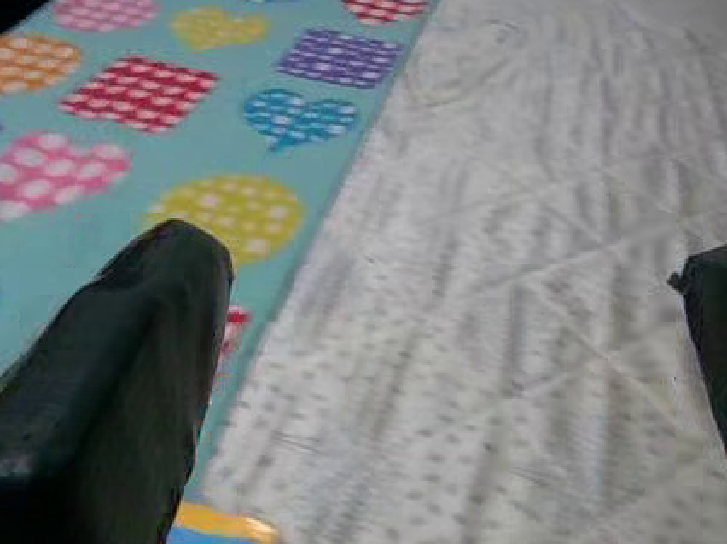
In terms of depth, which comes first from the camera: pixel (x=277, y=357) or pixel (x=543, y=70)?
pixel (x=277, y=357)
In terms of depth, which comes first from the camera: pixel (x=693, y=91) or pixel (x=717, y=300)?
pixel (x=717, y=300)
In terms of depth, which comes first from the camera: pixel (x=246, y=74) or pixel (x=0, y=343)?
pixel (x=0, y=343)
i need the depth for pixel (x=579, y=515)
16.5 inches
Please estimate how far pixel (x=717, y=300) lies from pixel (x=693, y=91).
35.1 inches
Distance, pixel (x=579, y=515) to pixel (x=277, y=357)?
8.9 inches
